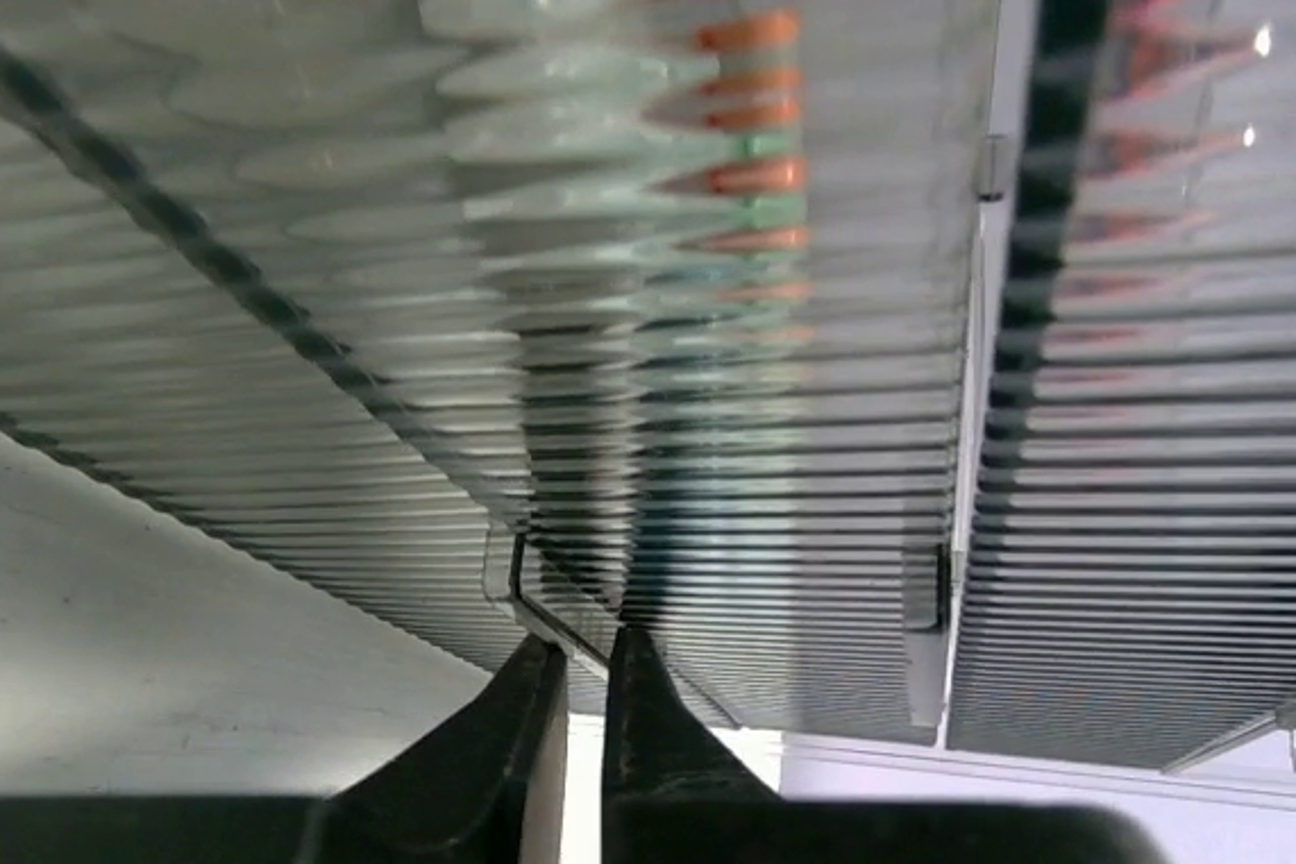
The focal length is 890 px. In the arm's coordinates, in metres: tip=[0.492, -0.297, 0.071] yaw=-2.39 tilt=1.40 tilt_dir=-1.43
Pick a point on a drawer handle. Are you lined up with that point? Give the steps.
Drawer handle: pixel (543, 615)
Where the gripper would land, going straight down: (591, 648)
Offset right in the picture: about -0.022 m
Offset up in the picture: about 0.006 m
Picture right, in the arm's axes = (cos(yaw), sin(yaw)) = (cos(-2.39), sin(-2.39)) = (-0.731, -0.683)
Picture up, in the arm's axes = (-sin(yaw), cos(yaw)) = (0.683, -0.731)
Move = offset right * picture right + offset up * picture up = -0.022 * (-0.731, -0.683) + 0.006 * (0.683, -0.731) = (0.020, 0.011) m
Target = tip + move = (0.492, -0.297) + (0.020, 0.011) = (0.512, -0.286) m
Length of the move = sqrt(0.020^2 + 0.011^2) = 0.023 m
Lined up (within 0.02 m)? 0.023 >= 0.02, so no
